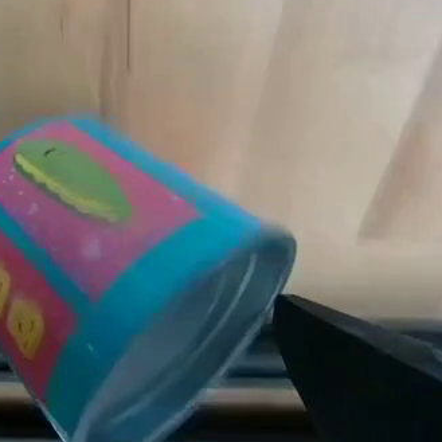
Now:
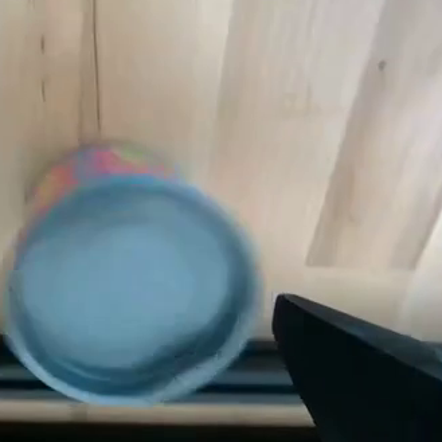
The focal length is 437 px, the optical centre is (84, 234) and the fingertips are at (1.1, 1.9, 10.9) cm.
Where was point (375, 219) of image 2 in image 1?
out of view
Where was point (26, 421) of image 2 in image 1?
[31, 402]
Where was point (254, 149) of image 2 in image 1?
[310, 107]
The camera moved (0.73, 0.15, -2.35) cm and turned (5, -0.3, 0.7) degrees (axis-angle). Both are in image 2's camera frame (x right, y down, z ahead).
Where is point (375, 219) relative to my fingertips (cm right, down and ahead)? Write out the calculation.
Same point in image 1: out of view, so can't triangulate
Depth ≈ 16.8 cm
Right of the camera = (x - centre x) · depth / focal length = (375 - 84) · 16.8 / 437 = 11.2 cm
Down from the camera = (y - centre y) · depth / focal length = (219 - 234) · 16.8 / 437 = -0.6 cm
From the fingertips = (right, down, depth) - fingertips = (11.2, -0.6, 16.8) - (1.1, 1.9, 10.9) = (10.1, -2.5, 5.9) cm
Would the fingertips close on that exact spot? no
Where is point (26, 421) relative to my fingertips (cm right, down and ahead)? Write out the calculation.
Same point in image 1: (31, 402)
Lens distortion: small
Corrected for the turn = (31, 402) rotated by (-5, 0.3, -0.7) degrees = (34, 448)
Disparity in y = 448 - 421 = 27 px
Pixels from centre = 448 - 234 = 214 px
Depth = (focal length · move down - pixels from centre · move ahead) / disparity = (437 · 0.15 - 214 · (-2.35)) / 27 = (65.55 - (-502.9)) / 27 = 568.45 / 27 = 21.1 cm
Right of the camera = (x - centre x) · depth / focal length = (26 - 84) · 21.1 / 437 = -2.8 cm
Down from the camera = (y - centre y) · depth / focal length = (421 - 234) · 21.1 / 437 = 9.0 cm
From the fingertips = (right, down, depth) - fingertips = (-2.8, 9.0, 21.1) - (1.1, 1.9, 10.9) = (-3.9, 7.1, 10.2) cm
Would the fingertips close on that exact spot? no
